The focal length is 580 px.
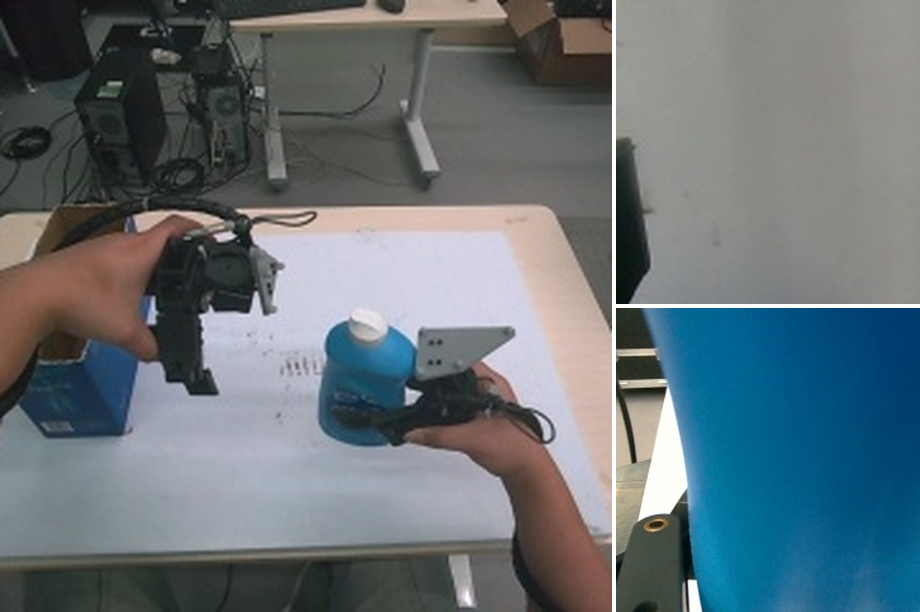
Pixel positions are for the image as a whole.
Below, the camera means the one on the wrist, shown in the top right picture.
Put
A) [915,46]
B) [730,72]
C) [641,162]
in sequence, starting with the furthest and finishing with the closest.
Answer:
[641,162], [730,72], [915,46]

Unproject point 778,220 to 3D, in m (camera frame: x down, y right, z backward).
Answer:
(0.037, 0.007, -0.318)

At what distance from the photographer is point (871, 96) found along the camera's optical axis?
0.963 ft

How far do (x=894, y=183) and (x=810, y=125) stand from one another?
2.16 inches

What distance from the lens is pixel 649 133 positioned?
31.9cm

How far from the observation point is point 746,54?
11.79 inches

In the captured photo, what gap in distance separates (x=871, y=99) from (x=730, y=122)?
0.075 m

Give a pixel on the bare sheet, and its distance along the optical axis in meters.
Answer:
(863, 88), 0.293 meters

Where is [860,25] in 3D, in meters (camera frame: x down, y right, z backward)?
(-0.064, 0.047, -0.286)

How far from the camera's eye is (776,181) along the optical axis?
0.313m

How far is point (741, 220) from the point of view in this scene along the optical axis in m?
0.322

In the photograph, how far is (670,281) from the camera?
1.110 ft

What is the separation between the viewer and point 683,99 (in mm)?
311

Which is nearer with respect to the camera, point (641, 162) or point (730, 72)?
point (730, 72)

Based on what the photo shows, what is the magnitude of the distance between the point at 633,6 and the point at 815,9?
0.092 m

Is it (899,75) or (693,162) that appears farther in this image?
(693,162)

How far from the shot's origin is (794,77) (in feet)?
0.978

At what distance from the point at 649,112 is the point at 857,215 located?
0.123m
